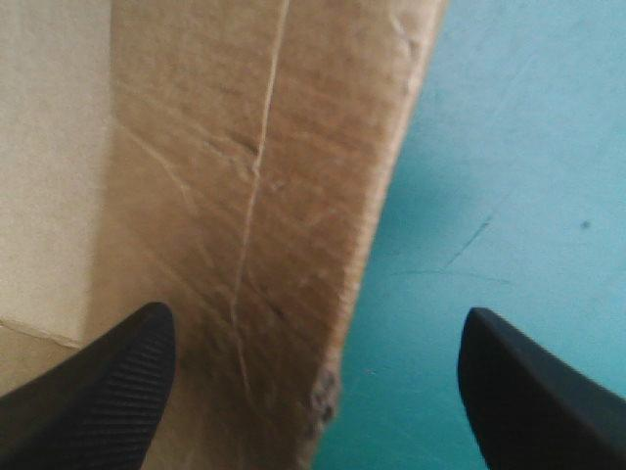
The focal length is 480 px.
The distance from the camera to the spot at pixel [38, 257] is 20.8 cm.
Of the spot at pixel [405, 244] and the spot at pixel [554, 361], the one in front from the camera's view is the spot at pixel [554, 361].
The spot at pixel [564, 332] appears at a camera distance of 19.8 cm.
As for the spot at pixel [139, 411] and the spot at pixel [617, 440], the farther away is the spot at pixel [139, 411].
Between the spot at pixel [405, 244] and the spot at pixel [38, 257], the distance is 15.5 cm.
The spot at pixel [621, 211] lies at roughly 18.6 cm from the camera.
